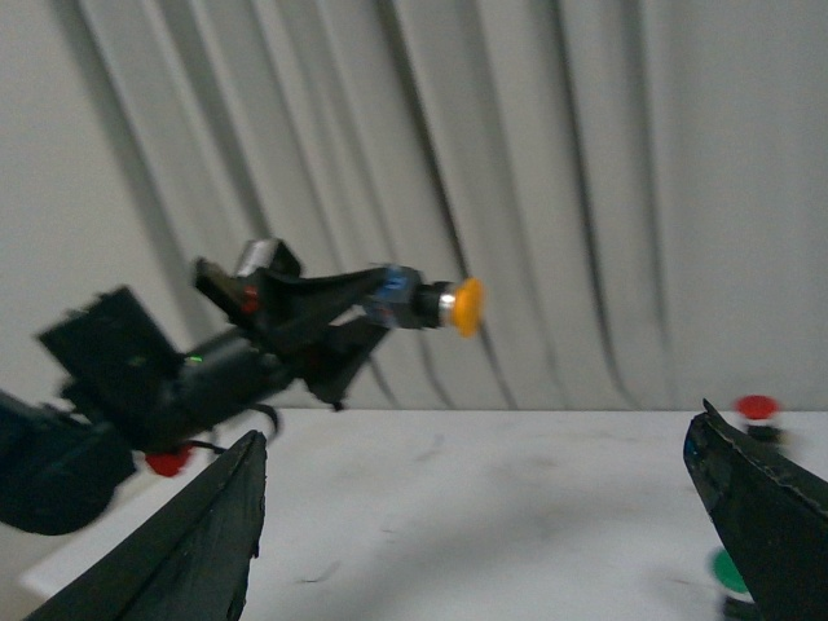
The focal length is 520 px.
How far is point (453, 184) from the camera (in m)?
0.624
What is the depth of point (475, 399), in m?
0.754
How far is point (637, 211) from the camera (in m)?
0.541
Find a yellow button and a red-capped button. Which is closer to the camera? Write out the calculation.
Yellow button: at (467, 313), depth ~ 32.8 cm
Red-capped button: at (754, 406), depth ~ 53.3 cm
Compare the depths: 32.8 < 53.3
Answer: yellow button
